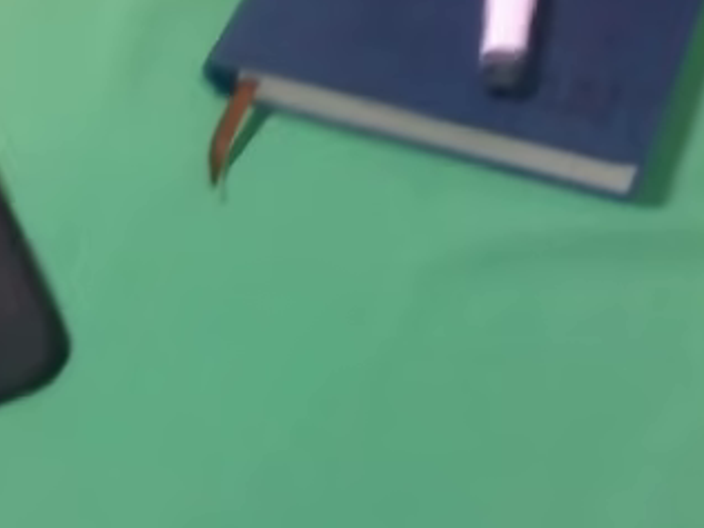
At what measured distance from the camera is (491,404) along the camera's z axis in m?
0.421

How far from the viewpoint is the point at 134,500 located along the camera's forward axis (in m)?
0.399

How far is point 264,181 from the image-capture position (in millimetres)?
477

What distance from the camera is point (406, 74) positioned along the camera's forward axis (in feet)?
1.589

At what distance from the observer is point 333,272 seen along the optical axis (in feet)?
1.483

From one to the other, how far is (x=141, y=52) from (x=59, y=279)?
11.0cm

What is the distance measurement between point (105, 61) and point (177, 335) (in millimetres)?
131

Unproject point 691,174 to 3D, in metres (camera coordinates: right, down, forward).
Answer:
(0.114, -0.030, 0.478)

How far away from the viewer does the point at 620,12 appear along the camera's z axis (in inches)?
19.71

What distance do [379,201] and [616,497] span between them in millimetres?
132

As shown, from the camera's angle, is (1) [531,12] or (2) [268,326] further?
(1) [531,12]

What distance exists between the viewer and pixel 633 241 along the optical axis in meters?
0.460

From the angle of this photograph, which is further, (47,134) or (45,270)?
(47,134)

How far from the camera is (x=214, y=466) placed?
0.406 m

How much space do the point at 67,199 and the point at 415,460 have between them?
0.157 metres

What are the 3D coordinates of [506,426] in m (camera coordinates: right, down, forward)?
(0.047, 0.049, 0.416)

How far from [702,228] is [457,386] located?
103 millimetres

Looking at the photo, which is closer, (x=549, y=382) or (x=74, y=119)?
(x=549, y=382)

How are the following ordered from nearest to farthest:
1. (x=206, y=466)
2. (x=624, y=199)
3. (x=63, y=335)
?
(x=206, y=466) < (x=63, y=335) < (x=624, y=199)

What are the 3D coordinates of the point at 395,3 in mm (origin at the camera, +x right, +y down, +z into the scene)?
(15, -95, 507)

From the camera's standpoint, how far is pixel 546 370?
1.404 feet

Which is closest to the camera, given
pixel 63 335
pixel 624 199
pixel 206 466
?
pixel 206 466

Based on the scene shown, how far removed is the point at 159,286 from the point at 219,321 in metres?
0.026
